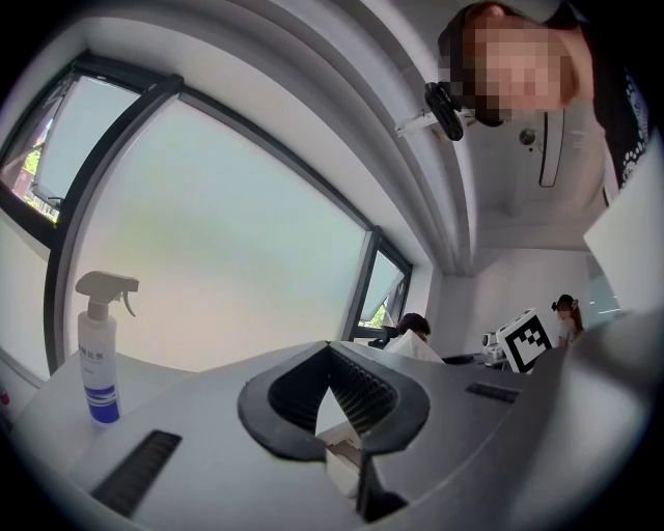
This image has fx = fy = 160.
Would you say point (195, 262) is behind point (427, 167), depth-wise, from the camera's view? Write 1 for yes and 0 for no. 0
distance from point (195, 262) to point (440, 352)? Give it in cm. 289.6 cm.
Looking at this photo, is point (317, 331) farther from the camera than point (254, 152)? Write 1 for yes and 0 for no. 1
